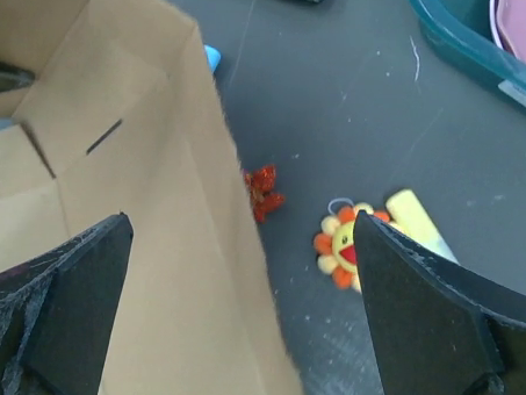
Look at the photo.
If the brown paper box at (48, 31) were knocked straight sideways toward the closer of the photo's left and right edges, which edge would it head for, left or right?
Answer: Left
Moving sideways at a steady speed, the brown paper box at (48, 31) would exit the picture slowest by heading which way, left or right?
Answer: Right
